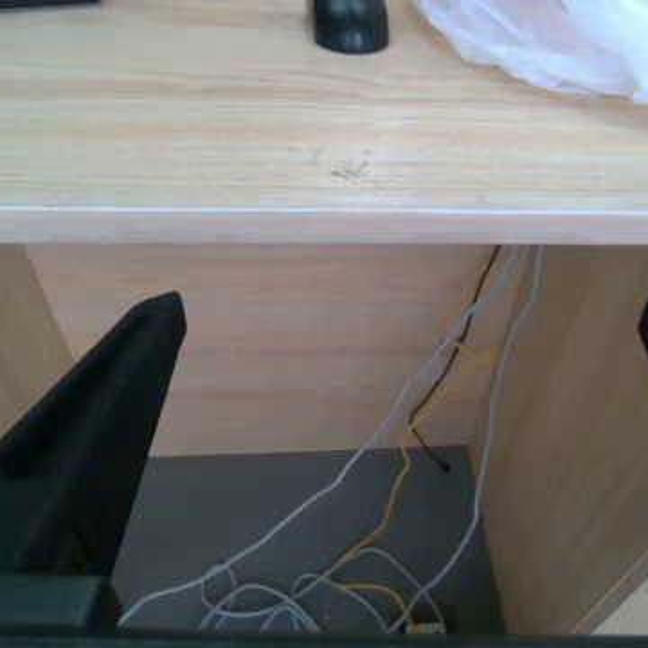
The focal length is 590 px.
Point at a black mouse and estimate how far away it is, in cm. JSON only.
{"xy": [344, 29], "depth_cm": 37.7}
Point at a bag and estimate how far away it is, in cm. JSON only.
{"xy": [639, 51], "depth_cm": 31.5}
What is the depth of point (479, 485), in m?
1.162
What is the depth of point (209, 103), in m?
0.324
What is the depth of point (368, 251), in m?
0.868
